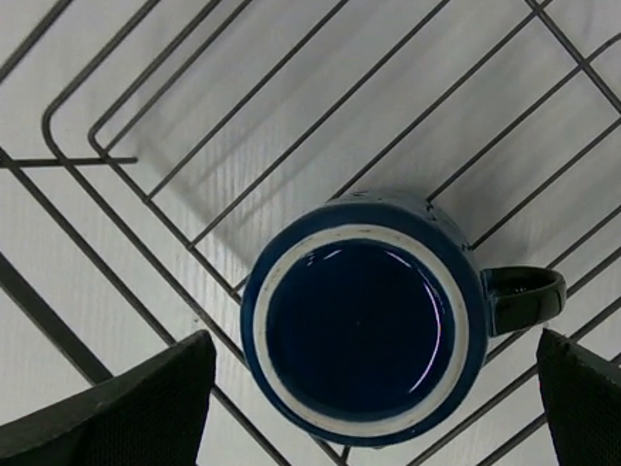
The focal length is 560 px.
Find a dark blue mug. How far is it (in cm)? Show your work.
Position in the image: (371, 313)
Opposite edges: (302, 218), (466, 393)
Apparent size = sqrt((466 - 302)^2 + (393 - 218)^2) = 240 px
Real size ≈ 7.7 cm
Depth = focal length * real size / apparent size = 560 * 7.7 / 240 = 18.0 cm
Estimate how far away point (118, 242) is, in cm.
29.3
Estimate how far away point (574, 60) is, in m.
0.261
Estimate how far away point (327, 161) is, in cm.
27.8
